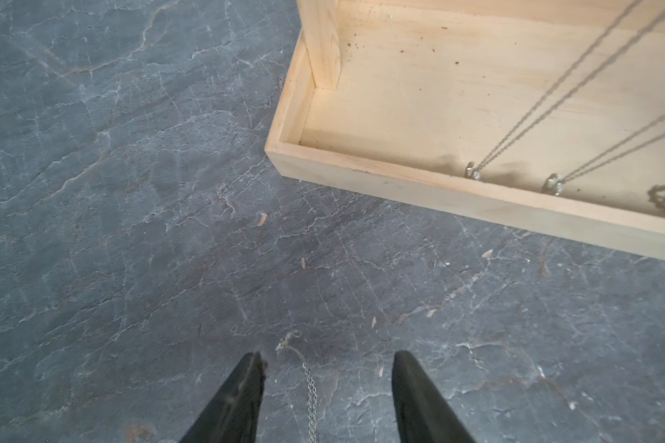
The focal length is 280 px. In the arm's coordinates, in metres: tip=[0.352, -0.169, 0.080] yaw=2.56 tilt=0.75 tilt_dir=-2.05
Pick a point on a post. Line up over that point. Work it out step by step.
Post: at (315, 25)
Spot straight below the gripper: (333, 342)
Error right in the picture: about -0.003 m
Error up in the picture: about 0.159 m
Picture right, in the arm's axes = (cos(yaw), sin(yaw)) = (cos(2.56), sin(2.56)) = (-0.836, 0.549)
Picture up, in the arm's axes = (-sin(yaw), cos(yaw)) = (-0.549, -0.836)
Move = error right * picture right + error up * picture up = -0.003 * (-0.836, 0.549) + 0.159 * (-0.549, -0.836) = (-0.085, -0.135) m
Goal = tip + move = (0.352, -0.169) + (-0.085, -0.135) = (0.267, -0.304) m
Distance to move = sqrt((-0.085)^2 + (-0.135)^2) = 0.160 m
Lined up before the move (within 0.02 m)? 0.160 >= 0.02, so no
